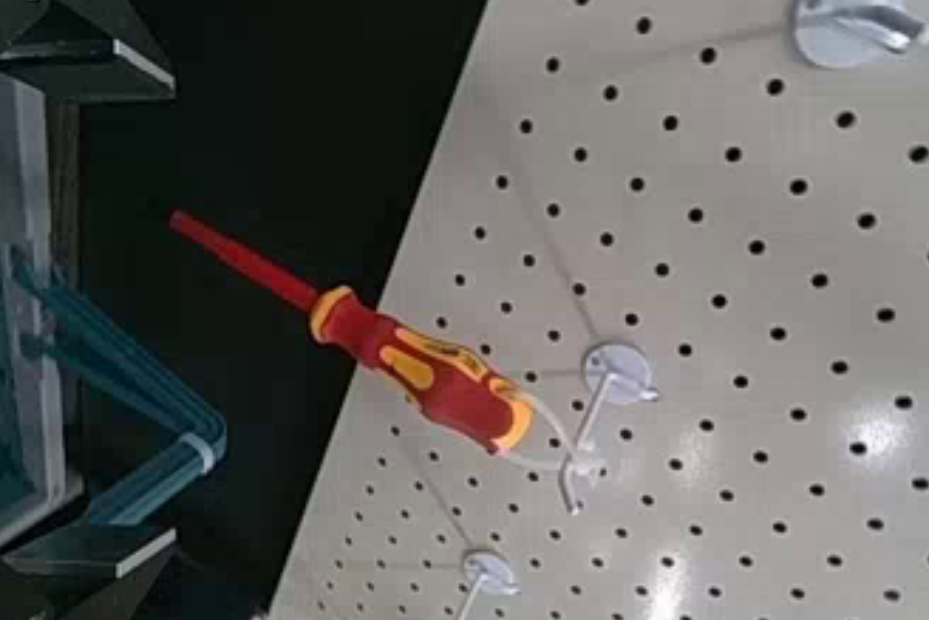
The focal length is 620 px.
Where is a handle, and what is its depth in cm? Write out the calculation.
Position in the image: (463, 394)
Edge pixels: (313, 313), (527, 425)
Span in pixels = √((527 - 313)² + (425 - 313)²) = 242 px
True span ≈ 9.8 cm
Depth = focal length · true span / span in pixels = 620 · 9.8 / 242 = 25.1 cm
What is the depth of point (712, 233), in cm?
26.9
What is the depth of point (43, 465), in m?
0.343
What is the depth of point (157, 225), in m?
0.431
